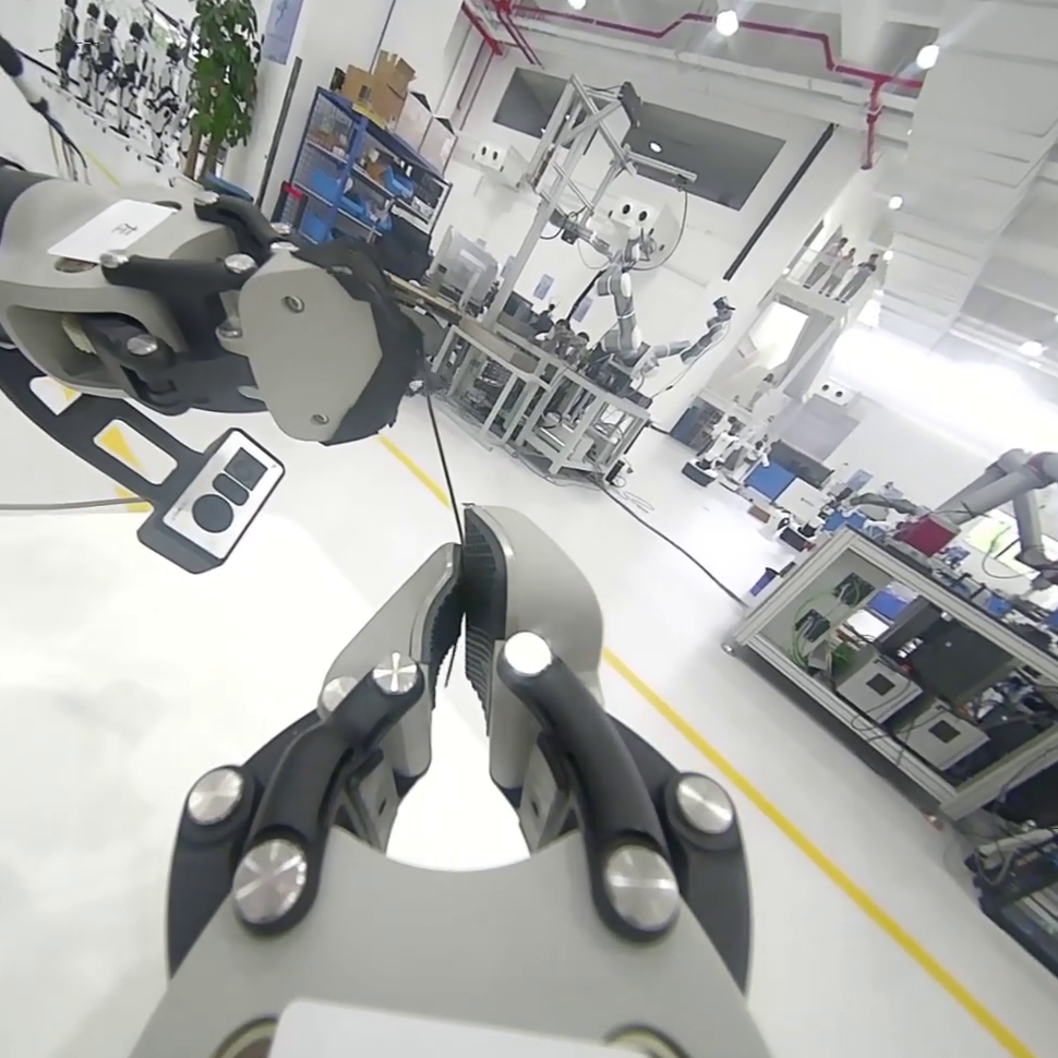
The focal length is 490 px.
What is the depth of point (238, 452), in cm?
23.9
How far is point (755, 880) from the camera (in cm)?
143.5
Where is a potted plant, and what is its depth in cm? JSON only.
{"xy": [221, 94], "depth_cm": 412.9}
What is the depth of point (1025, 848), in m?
1.955
